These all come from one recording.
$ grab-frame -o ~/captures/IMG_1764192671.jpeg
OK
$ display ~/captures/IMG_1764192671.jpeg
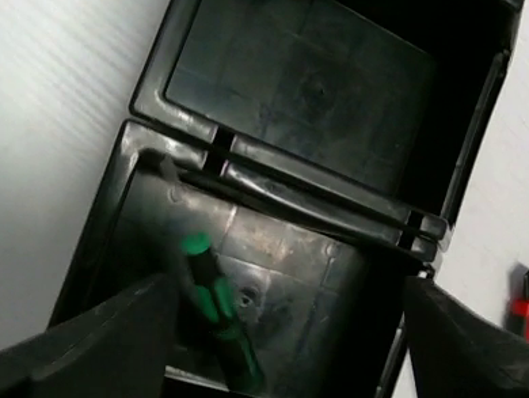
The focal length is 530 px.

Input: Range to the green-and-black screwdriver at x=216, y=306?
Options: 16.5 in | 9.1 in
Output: 9.1 in
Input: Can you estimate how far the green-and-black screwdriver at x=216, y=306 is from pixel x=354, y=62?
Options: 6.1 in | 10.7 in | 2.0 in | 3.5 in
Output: 6.1 in
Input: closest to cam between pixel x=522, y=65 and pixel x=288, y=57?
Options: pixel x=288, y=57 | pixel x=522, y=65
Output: pixel x=288, y=57
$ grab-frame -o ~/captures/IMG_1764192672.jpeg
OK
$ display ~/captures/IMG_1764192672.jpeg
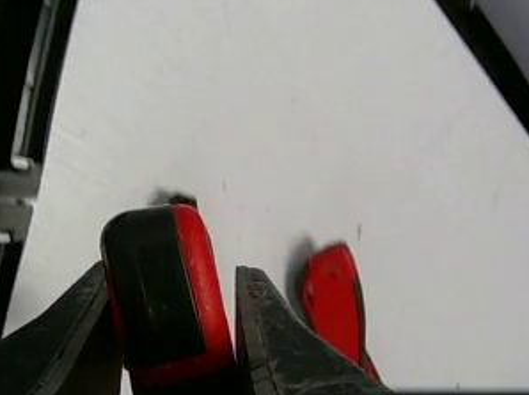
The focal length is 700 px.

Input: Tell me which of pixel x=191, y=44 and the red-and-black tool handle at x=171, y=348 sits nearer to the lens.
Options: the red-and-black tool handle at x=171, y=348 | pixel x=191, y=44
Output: the red-and-black tool handle at x=171, y=348
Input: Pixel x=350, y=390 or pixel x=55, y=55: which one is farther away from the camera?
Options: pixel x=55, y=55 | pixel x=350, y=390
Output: pixel x=55, y=55
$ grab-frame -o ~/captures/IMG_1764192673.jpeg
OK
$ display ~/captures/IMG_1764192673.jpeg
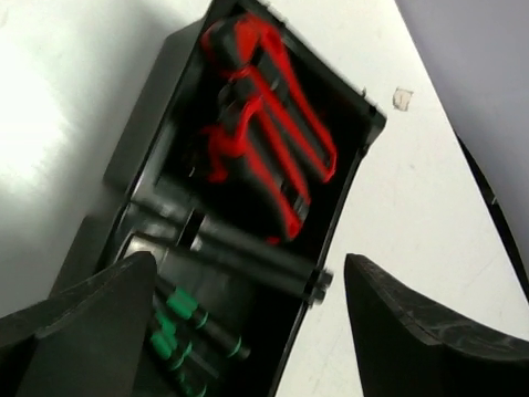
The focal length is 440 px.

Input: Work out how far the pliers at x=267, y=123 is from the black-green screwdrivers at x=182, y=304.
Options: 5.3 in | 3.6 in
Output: 5.3 in
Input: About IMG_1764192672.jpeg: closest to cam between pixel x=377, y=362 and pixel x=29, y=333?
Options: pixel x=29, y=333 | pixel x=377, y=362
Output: pixel x=29, y=333
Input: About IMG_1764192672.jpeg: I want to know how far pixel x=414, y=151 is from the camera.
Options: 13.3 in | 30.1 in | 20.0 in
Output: 20.0 in
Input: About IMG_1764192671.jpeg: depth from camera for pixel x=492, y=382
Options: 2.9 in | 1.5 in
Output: 2.9 in
